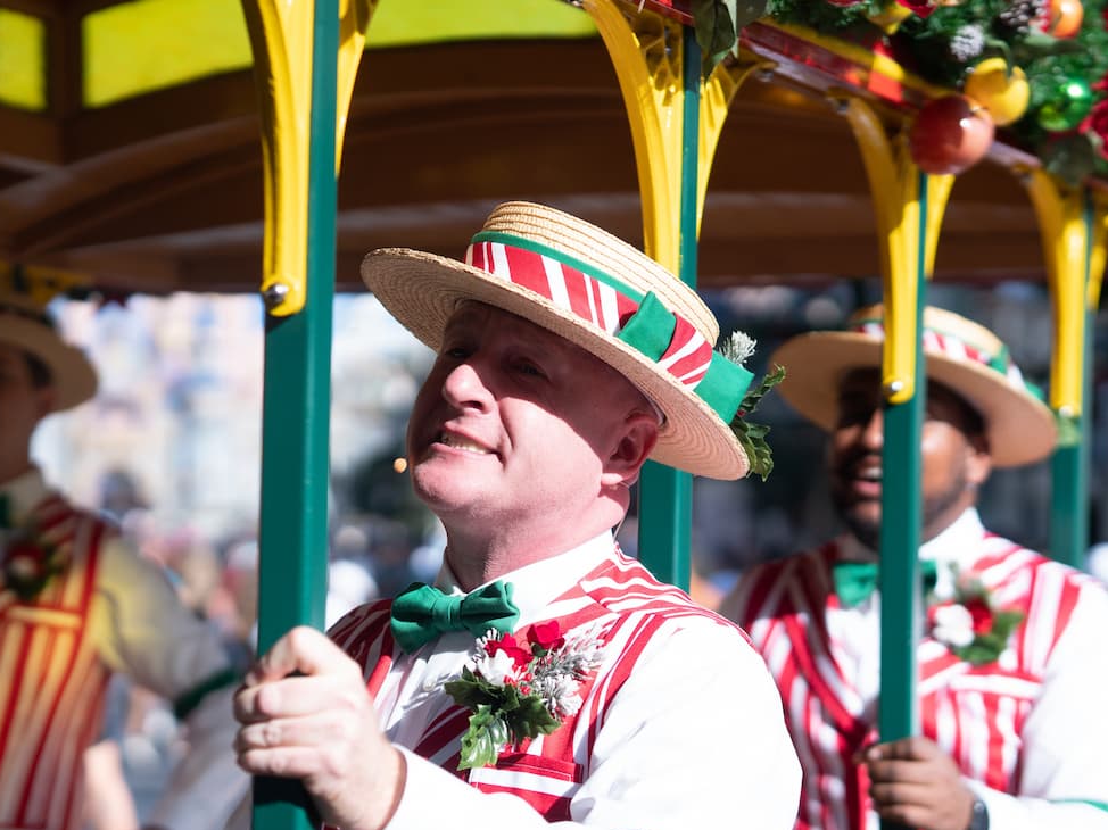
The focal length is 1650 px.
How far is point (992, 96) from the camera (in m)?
3.31
